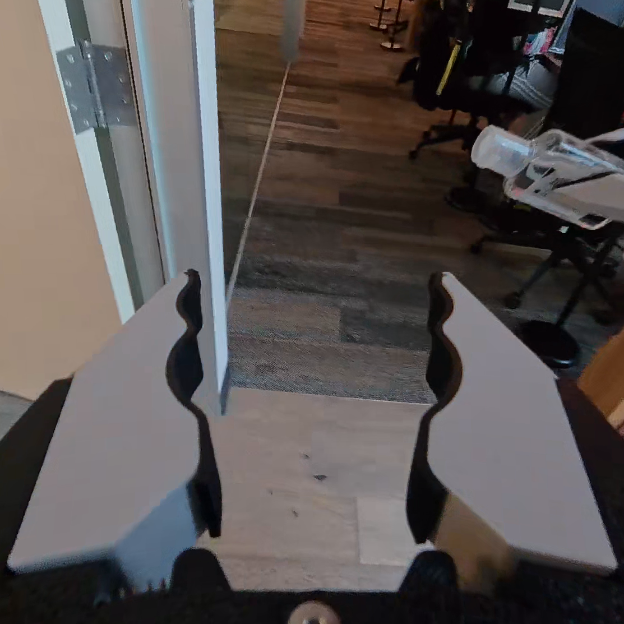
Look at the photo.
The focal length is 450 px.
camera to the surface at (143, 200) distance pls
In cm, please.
84
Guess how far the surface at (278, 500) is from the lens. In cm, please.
119
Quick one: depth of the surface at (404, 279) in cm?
197
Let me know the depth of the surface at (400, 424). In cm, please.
141
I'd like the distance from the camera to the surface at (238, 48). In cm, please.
431
